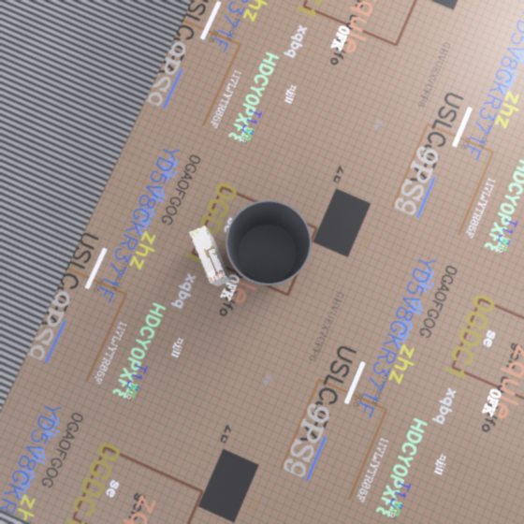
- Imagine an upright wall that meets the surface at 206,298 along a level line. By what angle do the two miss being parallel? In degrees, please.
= 90
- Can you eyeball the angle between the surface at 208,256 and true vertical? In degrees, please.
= 90
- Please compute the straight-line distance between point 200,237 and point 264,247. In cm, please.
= 11.3
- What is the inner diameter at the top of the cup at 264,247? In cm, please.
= 7.8
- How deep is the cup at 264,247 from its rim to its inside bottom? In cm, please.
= 10.6
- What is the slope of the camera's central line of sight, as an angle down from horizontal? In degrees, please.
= 86
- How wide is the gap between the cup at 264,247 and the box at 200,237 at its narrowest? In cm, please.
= 1.0
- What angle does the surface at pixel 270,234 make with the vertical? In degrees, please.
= 90
